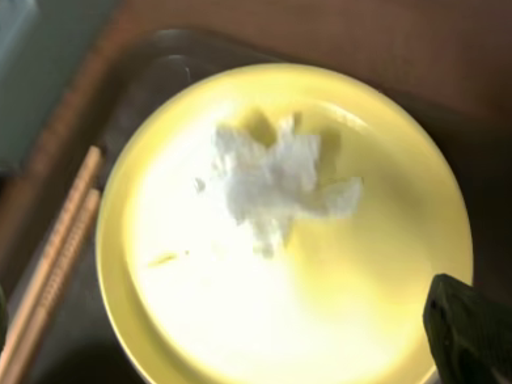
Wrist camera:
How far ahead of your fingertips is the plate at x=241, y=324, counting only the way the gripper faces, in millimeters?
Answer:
91
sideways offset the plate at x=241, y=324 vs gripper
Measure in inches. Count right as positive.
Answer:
+0.7
